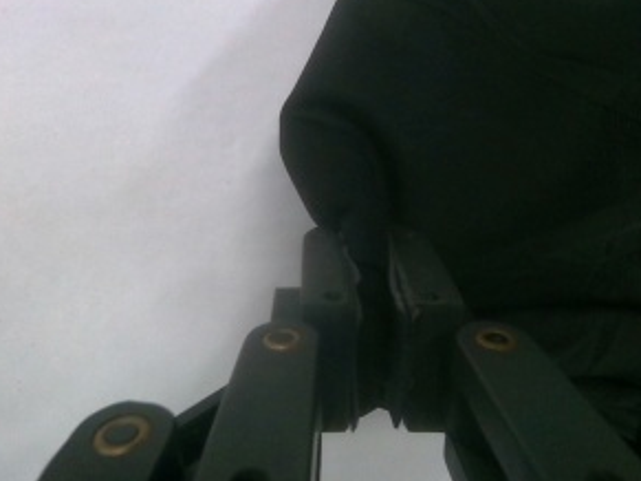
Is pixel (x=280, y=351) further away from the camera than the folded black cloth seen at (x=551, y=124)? No
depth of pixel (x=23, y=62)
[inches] 5.1in
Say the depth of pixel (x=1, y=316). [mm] 130mm
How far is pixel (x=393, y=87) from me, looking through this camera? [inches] 5.9in
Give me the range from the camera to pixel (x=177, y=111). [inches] 5.4in
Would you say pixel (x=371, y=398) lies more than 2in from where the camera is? Yes
